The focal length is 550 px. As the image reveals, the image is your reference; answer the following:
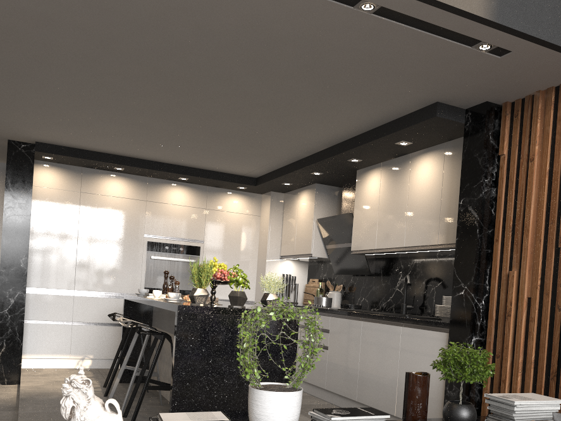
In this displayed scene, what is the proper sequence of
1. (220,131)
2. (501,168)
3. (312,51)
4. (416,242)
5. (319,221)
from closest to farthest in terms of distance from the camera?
(312,51), (501,168), (416,242), (220,131), (319,221)

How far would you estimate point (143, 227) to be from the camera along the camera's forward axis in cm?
671

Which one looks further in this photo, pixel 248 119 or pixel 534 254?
pixel 248 119

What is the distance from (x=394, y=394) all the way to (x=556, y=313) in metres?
1.55

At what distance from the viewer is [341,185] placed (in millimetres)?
6422

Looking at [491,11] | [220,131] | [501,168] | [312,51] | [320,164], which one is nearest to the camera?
[491,11]

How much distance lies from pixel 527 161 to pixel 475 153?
36 cm

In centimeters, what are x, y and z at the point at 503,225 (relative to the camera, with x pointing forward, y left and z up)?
(368, -148, -10)

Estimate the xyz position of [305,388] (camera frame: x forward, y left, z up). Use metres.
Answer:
(5.66, -0.26, -1.87)

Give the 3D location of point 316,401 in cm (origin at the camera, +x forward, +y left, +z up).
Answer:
(520, -35, -185)

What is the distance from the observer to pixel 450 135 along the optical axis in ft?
14.0

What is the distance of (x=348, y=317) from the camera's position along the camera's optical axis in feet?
16.6

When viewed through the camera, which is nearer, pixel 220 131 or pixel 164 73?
pixel 164 73

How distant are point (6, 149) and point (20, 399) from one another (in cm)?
305

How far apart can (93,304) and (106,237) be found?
0.80 m

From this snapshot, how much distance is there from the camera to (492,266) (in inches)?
145

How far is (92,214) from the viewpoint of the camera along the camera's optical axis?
649cm

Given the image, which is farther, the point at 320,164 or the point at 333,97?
the point at 320,164

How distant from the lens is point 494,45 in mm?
3051

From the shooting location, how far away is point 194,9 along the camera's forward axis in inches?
116

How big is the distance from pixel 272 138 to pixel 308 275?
2.57 metres

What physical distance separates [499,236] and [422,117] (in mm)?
998

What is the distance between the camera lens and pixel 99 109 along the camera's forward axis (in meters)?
4.69
